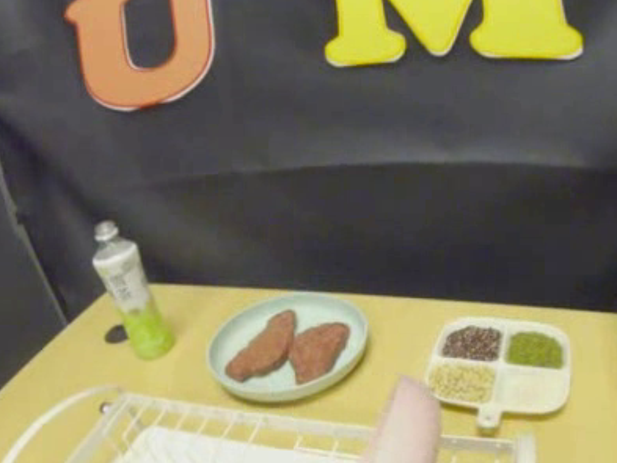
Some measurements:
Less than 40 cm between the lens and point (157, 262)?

no

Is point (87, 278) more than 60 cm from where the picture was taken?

yes

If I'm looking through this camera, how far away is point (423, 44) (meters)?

0.652 m

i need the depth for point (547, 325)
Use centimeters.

58.7 cm

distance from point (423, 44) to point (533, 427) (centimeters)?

57.6 cm

